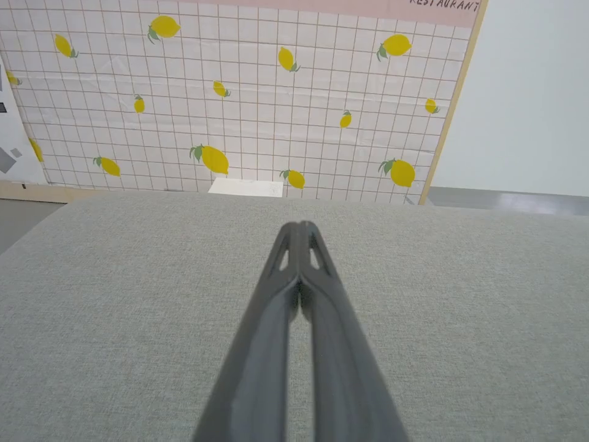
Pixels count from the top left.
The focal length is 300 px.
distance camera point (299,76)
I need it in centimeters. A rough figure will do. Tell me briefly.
In camera coordinates, point (299,76) has a depth of 80cm.
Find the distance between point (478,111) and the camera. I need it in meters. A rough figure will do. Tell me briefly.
From the viewpoint of this photo, point (478,111) is 1.01m away.
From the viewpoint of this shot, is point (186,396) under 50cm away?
Yes
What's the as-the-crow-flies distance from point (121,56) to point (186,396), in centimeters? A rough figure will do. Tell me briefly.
Taking depth into account, point (121,56) and point (186,396) are 88cm apart.
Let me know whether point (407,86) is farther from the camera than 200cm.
No
